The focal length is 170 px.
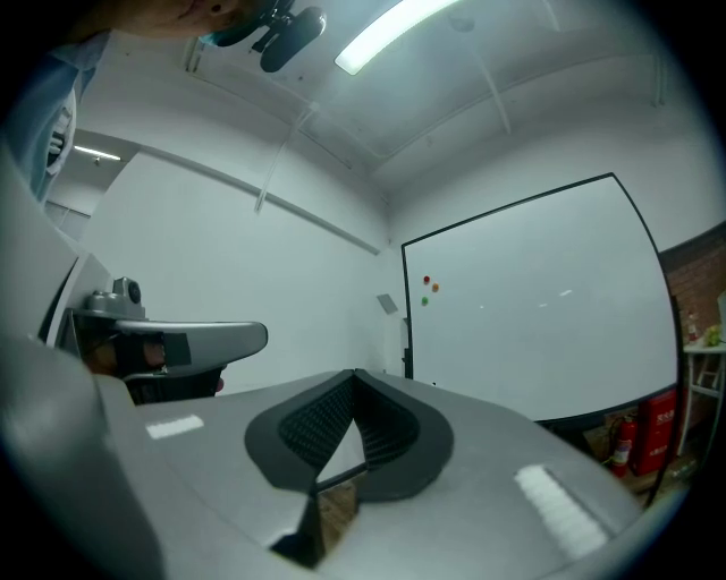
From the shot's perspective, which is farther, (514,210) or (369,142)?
(369,142)

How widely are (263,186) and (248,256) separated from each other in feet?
1.758

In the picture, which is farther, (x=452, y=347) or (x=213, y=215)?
(x=213, y=215)

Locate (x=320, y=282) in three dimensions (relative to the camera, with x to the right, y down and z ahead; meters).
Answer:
(-0.312, -0.044, 1.234)

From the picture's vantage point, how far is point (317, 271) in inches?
48.66

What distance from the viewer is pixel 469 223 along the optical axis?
696 millimetres

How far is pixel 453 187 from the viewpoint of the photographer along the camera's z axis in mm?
1449

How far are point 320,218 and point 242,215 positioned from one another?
58.4 centimetres

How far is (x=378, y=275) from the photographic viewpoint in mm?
1732

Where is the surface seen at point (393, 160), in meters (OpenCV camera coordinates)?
(0.333, -1.424, 1.625)

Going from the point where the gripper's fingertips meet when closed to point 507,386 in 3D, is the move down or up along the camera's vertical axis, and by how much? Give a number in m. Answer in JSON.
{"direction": "down", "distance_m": 0.302}

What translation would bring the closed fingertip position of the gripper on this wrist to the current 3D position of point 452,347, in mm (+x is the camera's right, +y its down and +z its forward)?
(375, 190, 536)

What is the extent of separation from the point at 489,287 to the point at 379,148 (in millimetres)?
1916

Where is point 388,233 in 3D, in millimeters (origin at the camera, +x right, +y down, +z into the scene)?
(297, -639, 1930)

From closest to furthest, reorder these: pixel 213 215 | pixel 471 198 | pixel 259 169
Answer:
pixel 213 215 < pixel 259 169 < pixel 471 198

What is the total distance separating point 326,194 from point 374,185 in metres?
0.848

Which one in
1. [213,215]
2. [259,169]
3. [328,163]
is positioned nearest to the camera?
[213,215]

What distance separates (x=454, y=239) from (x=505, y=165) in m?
1.272

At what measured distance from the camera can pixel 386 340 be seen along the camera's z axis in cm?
158.4

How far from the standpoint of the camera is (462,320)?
640 millimetres

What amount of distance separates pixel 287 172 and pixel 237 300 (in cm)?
105.9

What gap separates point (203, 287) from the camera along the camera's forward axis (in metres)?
0.703

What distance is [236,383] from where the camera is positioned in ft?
2.302

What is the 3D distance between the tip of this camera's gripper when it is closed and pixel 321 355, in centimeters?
110.2

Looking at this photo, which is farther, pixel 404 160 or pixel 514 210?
pixel 404 160

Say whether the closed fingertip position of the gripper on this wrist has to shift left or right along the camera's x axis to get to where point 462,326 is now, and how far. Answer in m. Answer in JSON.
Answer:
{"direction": "right", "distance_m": 0.412}

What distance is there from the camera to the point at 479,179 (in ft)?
4.121
